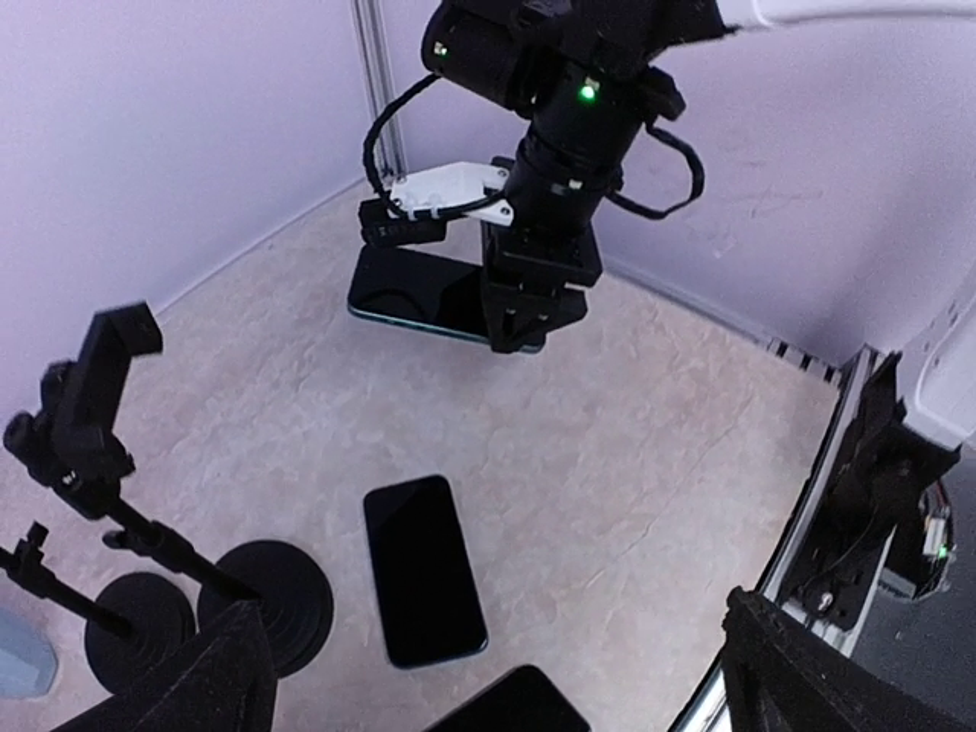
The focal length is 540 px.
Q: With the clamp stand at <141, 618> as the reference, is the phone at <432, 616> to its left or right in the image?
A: Right.
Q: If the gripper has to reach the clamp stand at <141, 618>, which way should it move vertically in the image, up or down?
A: Down.
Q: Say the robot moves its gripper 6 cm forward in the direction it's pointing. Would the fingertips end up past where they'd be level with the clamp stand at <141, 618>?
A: No.
